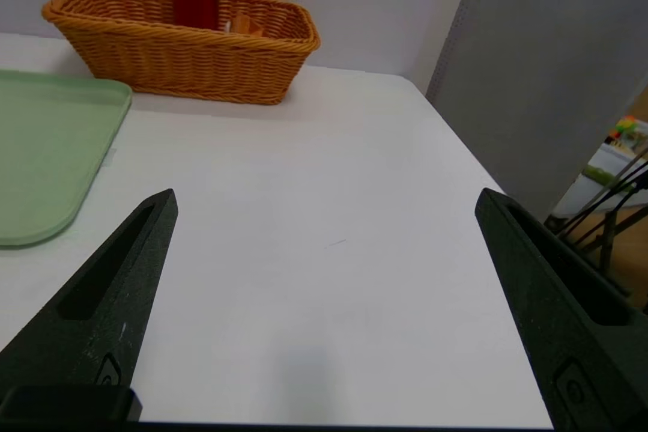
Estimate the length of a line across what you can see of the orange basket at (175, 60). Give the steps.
Physical span ≈ 25.4 cm
Opposite edges: (77, 51), (311, 51)
Span in the image = 311 - 77 = 234 px
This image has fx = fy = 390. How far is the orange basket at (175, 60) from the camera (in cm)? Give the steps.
Distance = focal length · physical span / span in the image = 390 · 25.4 / 234 = 42.3 cm
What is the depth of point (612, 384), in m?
0.064
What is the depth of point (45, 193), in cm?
30.5
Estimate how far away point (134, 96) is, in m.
0.455
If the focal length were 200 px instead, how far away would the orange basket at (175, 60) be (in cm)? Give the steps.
Distance = focal length · physical span / span in the image = 200 · 25.4 / 234 = 21.7 cm
